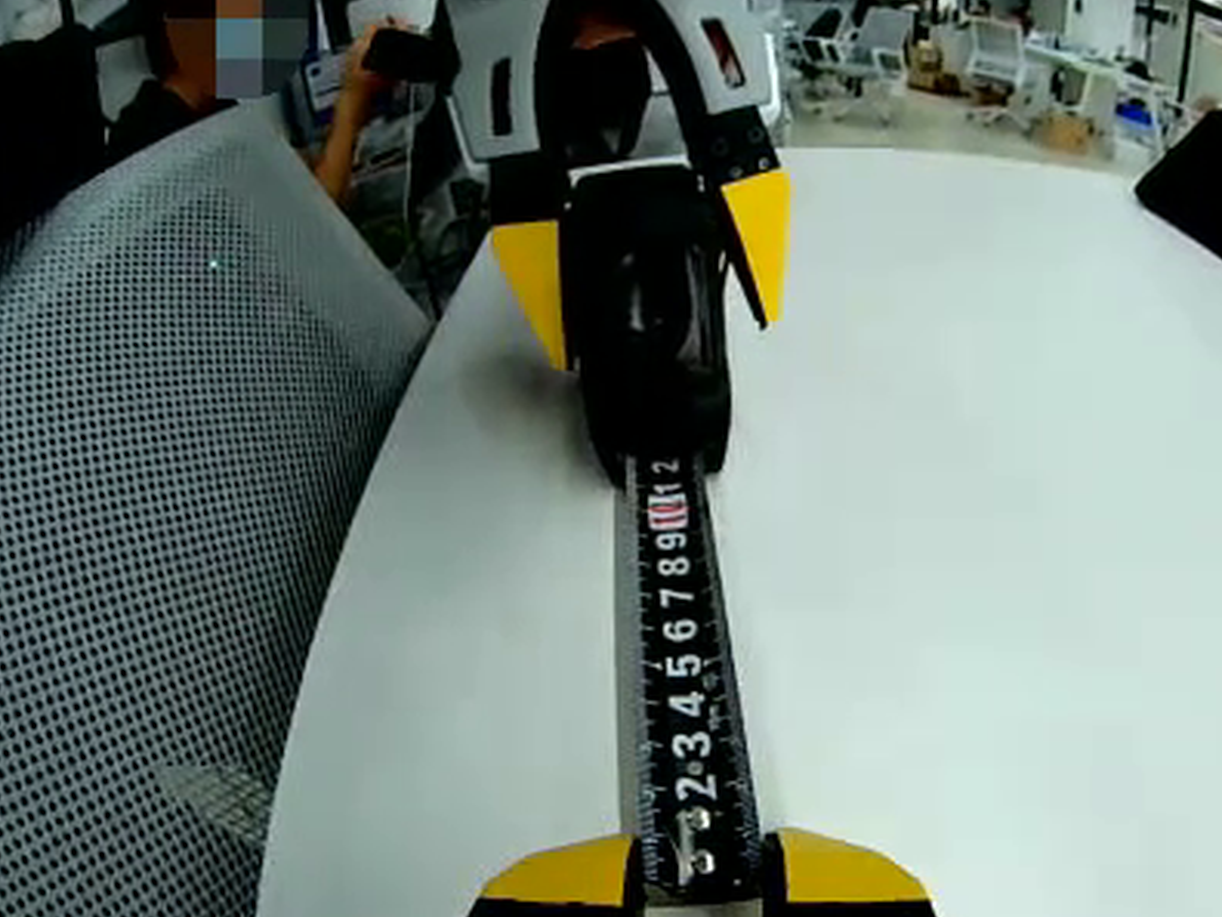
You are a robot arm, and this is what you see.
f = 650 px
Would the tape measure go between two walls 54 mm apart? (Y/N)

Y

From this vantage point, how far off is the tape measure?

130 mm

